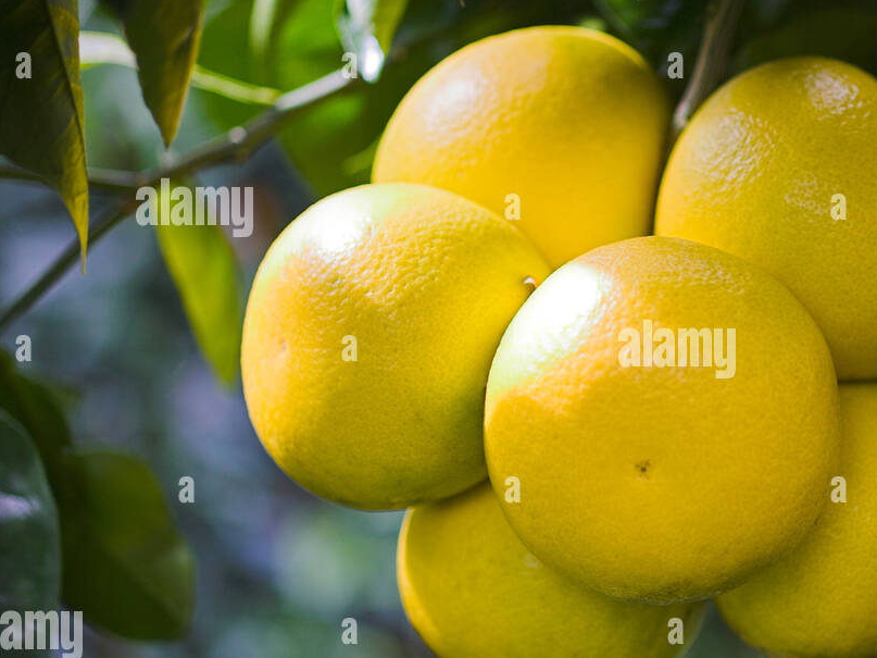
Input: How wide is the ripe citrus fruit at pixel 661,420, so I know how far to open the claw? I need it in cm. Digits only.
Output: 9.8
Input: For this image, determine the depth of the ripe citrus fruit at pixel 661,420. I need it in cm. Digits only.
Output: 44.5
